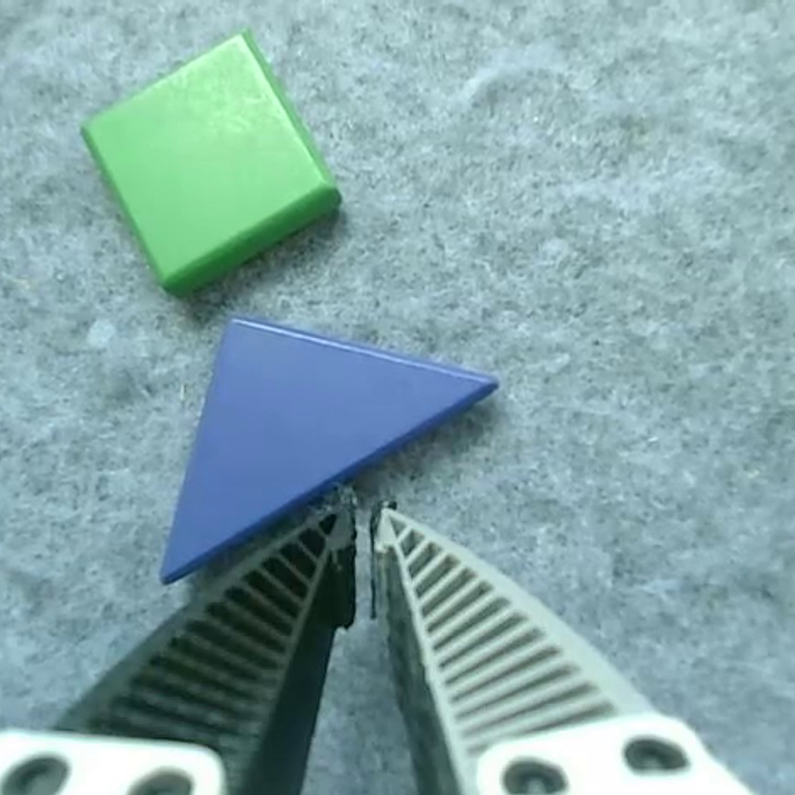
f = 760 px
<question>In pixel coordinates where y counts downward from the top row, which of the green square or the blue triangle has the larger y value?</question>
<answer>The blue triangle</answer>
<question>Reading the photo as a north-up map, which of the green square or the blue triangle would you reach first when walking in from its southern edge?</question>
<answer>The blue triangle</answer>
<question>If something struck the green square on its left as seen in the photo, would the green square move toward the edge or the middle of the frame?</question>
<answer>The middle</answer>
